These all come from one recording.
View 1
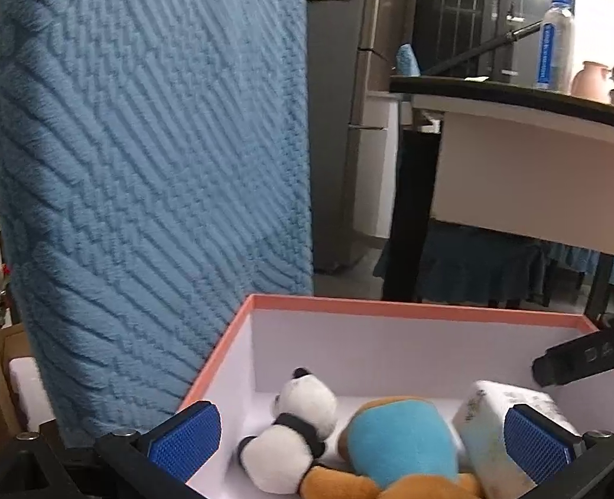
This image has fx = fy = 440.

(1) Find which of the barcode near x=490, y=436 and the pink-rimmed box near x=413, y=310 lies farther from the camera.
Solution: pink-rimmed box
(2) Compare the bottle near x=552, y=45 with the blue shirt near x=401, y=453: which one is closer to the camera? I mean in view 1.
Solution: blue shirt
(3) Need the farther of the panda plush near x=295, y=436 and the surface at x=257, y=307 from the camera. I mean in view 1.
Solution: surface at x=257, y=307
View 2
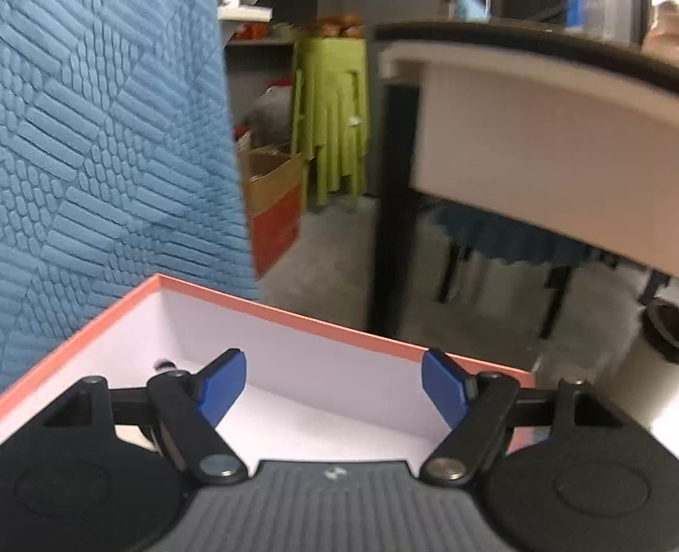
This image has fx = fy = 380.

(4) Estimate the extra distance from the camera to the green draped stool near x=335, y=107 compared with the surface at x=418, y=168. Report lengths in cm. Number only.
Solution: 104.0
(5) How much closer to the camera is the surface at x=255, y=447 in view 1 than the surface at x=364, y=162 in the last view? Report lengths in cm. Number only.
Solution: 136.6
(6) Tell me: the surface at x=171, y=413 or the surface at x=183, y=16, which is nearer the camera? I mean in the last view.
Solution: surface at x=171, y=413
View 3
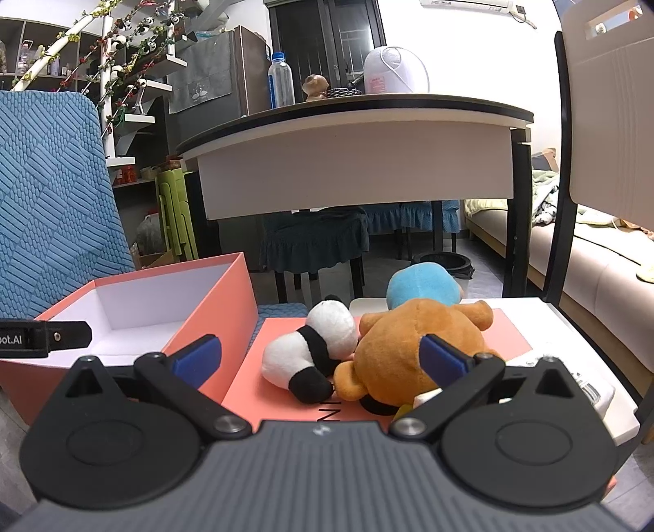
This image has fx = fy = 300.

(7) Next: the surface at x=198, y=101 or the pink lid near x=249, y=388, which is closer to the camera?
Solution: pink lid near x=249, y=388
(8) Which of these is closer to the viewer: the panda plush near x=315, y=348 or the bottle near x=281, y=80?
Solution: panda plush
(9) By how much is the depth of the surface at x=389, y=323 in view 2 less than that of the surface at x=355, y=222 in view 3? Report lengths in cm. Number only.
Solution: 67.7
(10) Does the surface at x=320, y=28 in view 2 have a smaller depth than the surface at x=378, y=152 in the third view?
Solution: No.
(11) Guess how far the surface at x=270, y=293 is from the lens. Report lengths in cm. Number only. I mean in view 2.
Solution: 123.5
